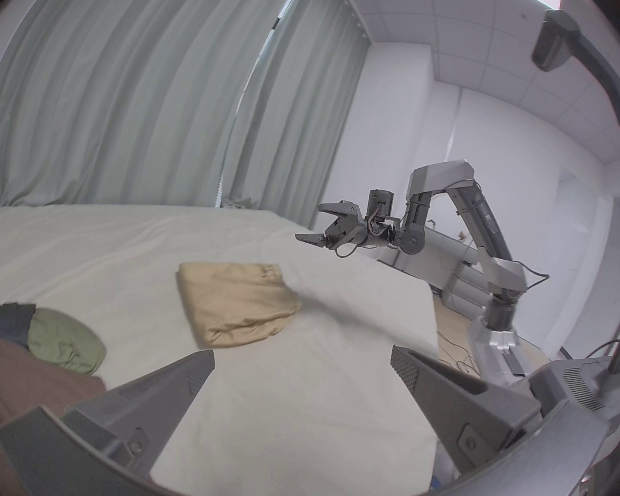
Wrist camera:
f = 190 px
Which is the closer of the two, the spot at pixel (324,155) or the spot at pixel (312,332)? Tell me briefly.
Should be the spot at pixel (312,332).
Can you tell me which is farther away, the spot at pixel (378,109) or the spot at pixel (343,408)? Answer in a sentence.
The spot at pixel (378,109) is farther.
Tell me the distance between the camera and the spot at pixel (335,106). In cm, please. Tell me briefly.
Close to 184 cm.
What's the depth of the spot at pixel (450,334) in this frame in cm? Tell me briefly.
Looks like 144 cm.
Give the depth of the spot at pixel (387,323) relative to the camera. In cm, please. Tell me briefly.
Close to 53 cm.
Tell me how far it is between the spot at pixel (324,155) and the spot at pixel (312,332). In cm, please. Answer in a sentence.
I'd say 204 cm.
